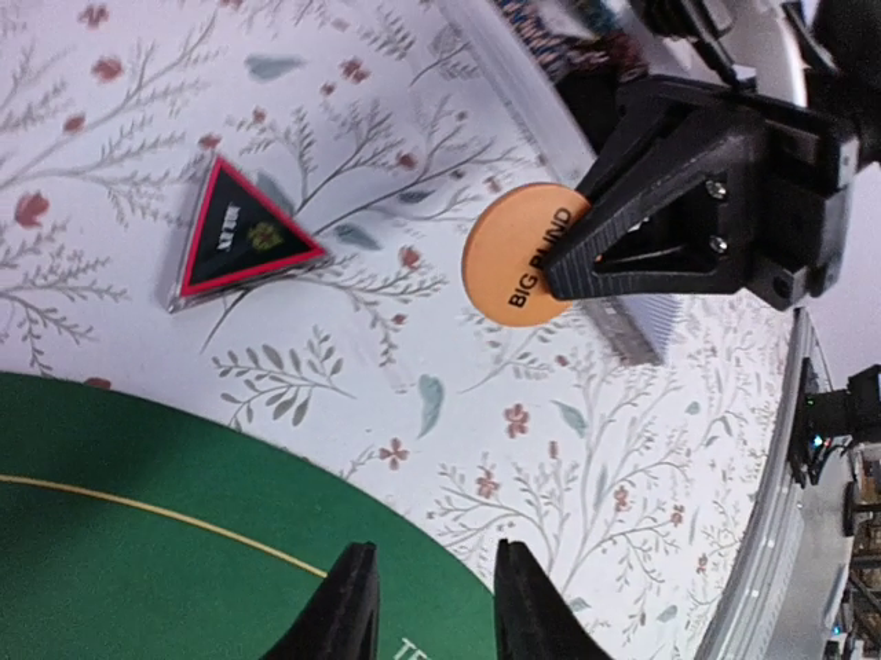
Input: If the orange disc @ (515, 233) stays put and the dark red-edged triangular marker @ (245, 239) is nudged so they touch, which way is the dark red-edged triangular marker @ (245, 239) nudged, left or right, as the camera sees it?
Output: right
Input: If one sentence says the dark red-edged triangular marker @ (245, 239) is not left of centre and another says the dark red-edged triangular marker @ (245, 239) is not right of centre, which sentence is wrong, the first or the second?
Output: the first
